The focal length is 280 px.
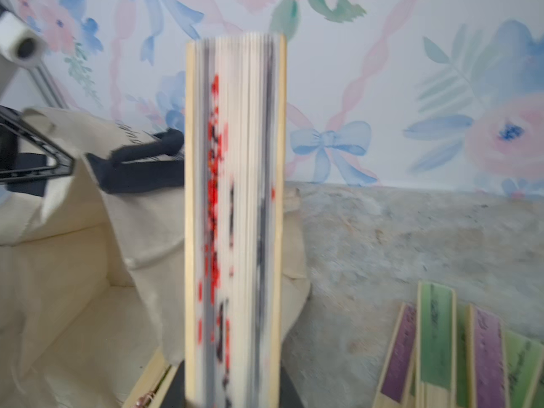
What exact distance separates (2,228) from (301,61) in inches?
18.32

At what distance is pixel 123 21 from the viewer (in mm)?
564

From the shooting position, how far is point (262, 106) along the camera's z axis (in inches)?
2.81

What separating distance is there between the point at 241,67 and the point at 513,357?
0.373 meters

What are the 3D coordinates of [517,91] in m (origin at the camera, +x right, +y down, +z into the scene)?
(0.332, -0.143, 0.432)

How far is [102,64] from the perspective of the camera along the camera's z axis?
63.6 cm

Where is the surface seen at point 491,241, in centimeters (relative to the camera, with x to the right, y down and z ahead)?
(30.9, 5.1, 43.9)

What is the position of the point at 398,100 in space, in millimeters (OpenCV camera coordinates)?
(199, -153, 484)

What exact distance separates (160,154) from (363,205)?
0.394 meters

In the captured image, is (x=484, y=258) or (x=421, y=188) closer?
(x=484, y=258)

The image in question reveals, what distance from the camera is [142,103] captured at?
65.9 centimetres

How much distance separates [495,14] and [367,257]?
33.1 centimetres

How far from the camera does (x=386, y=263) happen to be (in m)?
0.430

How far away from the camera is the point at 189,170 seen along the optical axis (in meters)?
0.070

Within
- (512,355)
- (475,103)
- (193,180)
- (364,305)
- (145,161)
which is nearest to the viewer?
(193,180)

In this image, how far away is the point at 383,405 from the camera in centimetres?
28.4

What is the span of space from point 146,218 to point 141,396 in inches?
8.68

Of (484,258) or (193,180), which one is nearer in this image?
(193,180)

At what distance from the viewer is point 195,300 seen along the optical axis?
0.229 ft

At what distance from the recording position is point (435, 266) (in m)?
0.418

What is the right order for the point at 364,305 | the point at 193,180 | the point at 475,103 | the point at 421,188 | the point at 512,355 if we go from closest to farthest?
1. the point at 193,180
2. the point at 512,355
3. the point at 364,305
4. the point at 475,103
5. the point at 421,188

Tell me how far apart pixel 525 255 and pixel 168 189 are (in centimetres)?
46.8

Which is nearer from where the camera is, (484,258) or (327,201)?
(484,258)
